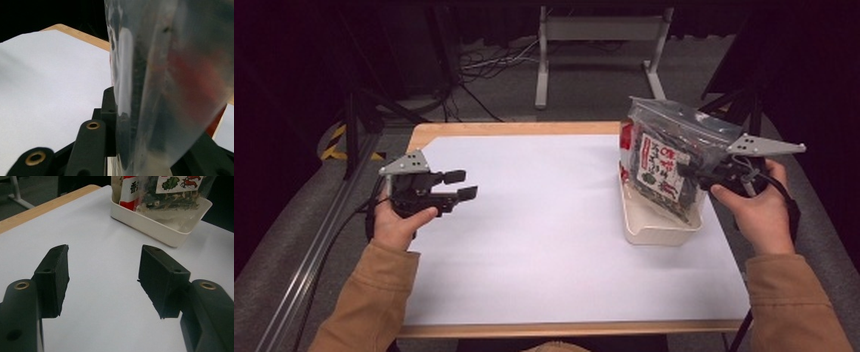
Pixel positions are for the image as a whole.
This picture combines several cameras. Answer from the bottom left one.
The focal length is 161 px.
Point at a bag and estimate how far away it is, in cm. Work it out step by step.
Position in the image: (163, 190)
Opposite edges: (139, 194), (207, 194)
Size in the image = 207 - 139 = 68 px
Real size ~ 16.7 cm
Distance = focal length * real size / size in the image = 161 * 16.7 / 68 = 39.5 cm
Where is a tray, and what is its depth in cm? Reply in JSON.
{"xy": [159, 229], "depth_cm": 39.6}
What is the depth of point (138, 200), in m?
0.427
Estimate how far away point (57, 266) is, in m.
0.085
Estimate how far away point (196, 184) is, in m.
0.381
